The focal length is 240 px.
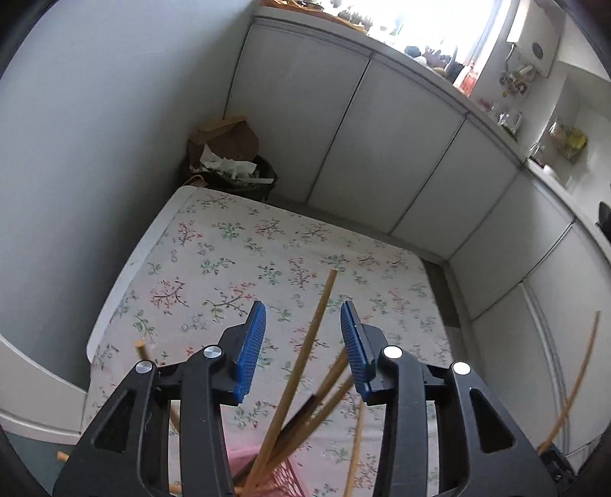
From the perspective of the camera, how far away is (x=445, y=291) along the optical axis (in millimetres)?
1021

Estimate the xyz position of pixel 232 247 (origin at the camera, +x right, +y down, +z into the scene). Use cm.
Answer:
(-12.1, -0.7, 37.4)

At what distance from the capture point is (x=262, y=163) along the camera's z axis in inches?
25.56

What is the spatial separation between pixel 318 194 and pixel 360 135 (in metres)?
0.282

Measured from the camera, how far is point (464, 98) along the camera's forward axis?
545 mm

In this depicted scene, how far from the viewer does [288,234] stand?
0.436 meters

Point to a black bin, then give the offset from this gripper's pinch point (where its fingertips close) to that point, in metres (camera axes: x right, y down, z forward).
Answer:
(244, 172), offset (-0.148, -0.225, 0.407)

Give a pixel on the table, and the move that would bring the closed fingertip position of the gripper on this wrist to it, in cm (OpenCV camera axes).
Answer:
[237, 249], offset (-11.2, -3.8, 24.5)

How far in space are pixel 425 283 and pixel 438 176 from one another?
524 millimetres

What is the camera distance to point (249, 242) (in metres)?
0.393

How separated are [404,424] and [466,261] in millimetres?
1177

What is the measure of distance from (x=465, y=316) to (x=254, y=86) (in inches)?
49.30

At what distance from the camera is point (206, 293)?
301 mm

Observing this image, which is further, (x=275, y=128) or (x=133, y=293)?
(x=275, y=128)

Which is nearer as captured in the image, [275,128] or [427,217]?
[275,128]

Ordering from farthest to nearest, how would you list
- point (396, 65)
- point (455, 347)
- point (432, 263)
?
point (432, 263) → point (455, 347) → point (396, 65)

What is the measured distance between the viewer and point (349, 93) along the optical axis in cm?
61.9

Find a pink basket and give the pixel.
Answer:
(285,478)

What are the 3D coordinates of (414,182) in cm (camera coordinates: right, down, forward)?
(41.7, -26.4, 81.4)

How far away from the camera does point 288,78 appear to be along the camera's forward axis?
59.9 cm
